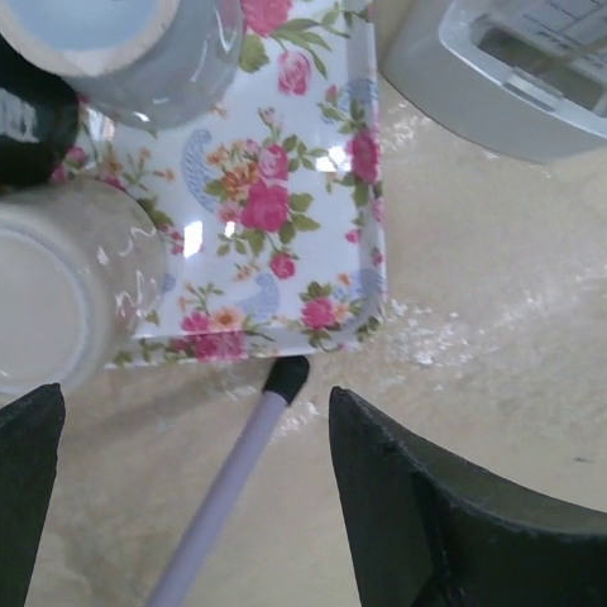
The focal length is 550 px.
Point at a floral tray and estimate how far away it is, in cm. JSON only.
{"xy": [273, 214], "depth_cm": 27.0}
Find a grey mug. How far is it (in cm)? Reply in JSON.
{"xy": [99, 32], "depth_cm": 16.8}
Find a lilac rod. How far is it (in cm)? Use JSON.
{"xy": [237, 455], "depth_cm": 25.6}
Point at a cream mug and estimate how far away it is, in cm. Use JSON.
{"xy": [15, 285], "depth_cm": 20.4}
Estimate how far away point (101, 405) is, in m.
0.315
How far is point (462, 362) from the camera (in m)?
0.283
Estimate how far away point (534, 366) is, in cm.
27.9
